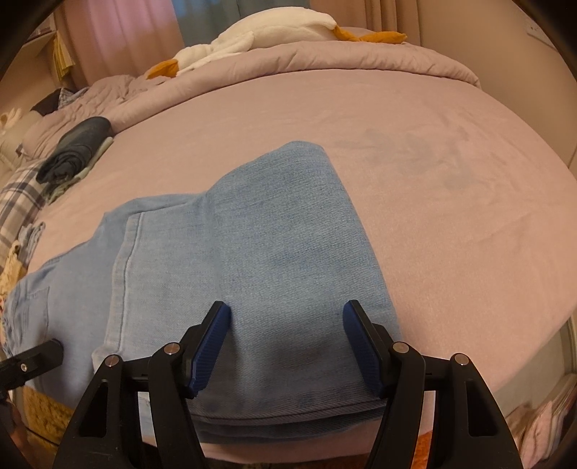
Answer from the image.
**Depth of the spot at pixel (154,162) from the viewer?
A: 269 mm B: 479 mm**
A: 269 mm

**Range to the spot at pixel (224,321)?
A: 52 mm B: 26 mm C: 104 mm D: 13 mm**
C: 104 mm

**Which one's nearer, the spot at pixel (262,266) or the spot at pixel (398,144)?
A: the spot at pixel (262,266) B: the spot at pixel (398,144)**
A: the spot at pixel (262,266)

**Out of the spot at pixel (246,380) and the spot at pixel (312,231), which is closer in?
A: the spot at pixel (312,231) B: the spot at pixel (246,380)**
B: the spot at pixel (246,380)

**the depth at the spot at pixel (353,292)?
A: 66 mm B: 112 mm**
B: 112 mm

